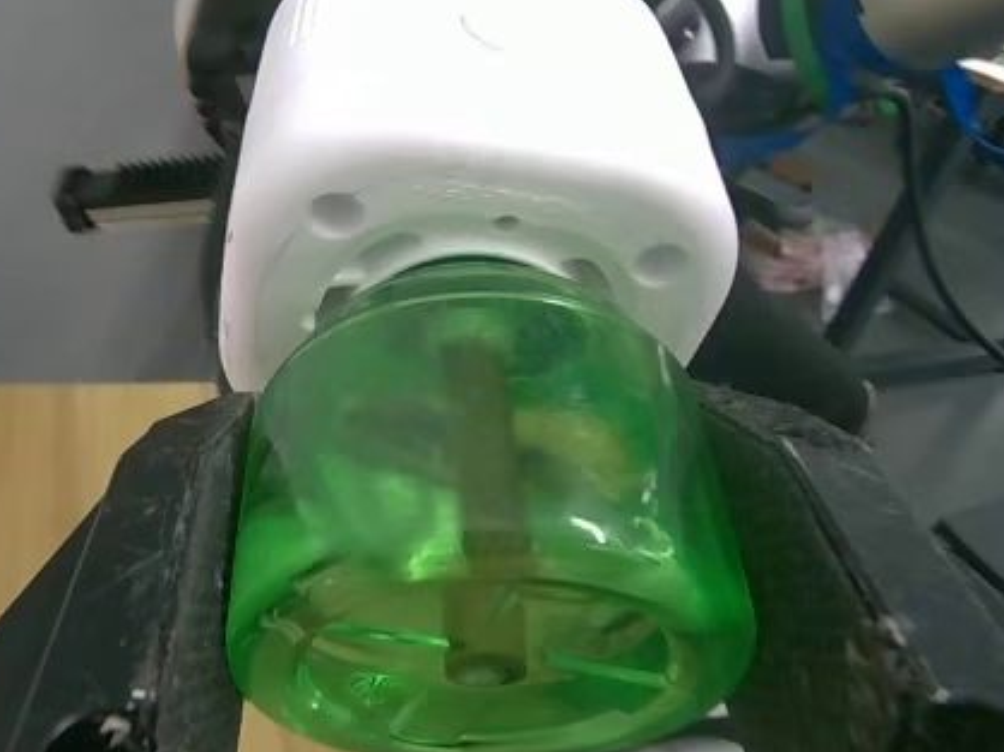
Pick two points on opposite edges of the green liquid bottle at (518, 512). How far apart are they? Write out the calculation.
Physical size ≈ 4.0 cm
Opposite edges: (243, 512), (724, 512)
Size in the image = 724 − 243 = 481 px
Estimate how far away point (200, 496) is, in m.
0.073
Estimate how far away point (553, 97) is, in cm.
9.4
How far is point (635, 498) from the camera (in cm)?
7.3
